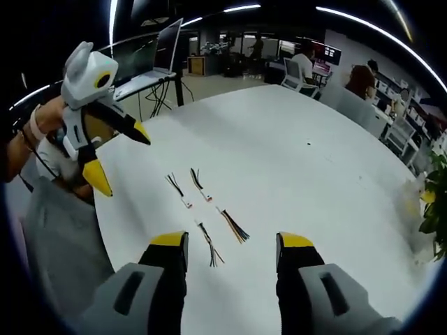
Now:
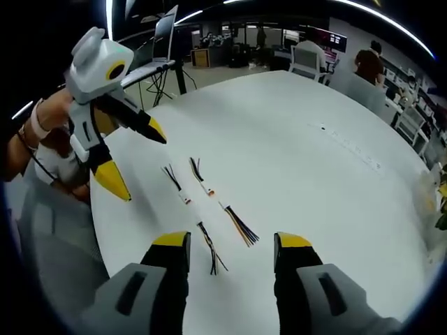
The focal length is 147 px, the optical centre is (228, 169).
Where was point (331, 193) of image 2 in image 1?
[312, 201]
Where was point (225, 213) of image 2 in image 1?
[221, 216]
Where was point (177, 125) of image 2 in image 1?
[177, 136]
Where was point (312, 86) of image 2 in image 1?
[304, 101]
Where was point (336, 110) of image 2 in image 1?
[324, 125]
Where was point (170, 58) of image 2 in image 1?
[172, 70]
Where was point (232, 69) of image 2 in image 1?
[226, 78]
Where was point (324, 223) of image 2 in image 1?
[305, 226]
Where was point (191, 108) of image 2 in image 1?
[190, 121]
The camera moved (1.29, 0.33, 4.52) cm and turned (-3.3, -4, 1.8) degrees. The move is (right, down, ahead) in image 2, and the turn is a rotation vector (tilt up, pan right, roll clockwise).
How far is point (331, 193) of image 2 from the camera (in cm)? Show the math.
In image 1: (312, 201)
Lens distortion: too large to triangulate
Depth by eye ≈ 21.9 cm
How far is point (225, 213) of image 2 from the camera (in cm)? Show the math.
In image 1: (221, 216)
Lens distortion: small
Without the rotation = (221, 216) rotated by (3.3, 4, -1.8) degrees = (233, 207)
Disparity in x = 233 − 225 = 8 px, too small to triangulate
Depth by eye ≈ 21.2 cm
